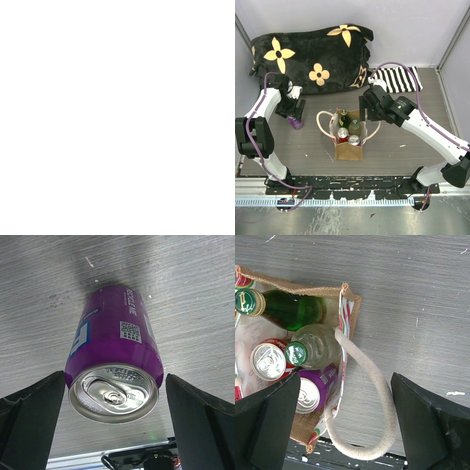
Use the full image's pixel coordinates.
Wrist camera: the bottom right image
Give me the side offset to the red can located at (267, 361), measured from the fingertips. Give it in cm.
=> Left by 11.0 cm.
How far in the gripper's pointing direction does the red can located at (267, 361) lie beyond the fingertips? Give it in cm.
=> 8.3 cm.
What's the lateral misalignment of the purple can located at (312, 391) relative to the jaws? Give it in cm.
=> Left by 4.7 cm.
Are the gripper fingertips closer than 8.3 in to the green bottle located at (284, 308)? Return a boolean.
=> True
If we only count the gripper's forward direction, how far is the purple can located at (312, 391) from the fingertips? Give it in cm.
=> 4.9 cm.
